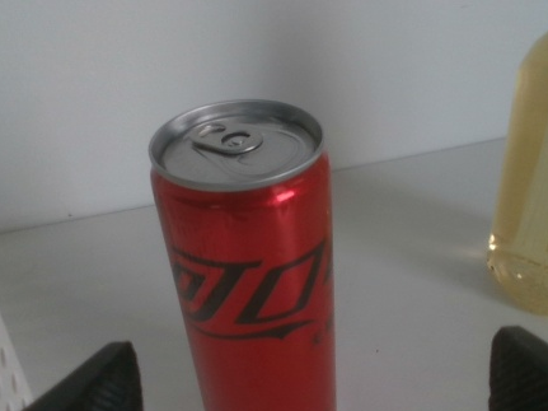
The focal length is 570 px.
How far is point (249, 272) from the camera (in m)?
0.169
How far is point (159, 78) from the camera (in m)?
0.378
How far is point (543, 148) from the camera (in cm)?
26.3
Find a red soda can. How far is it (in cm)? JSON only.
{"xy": [247, 275], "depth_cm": 16.9}
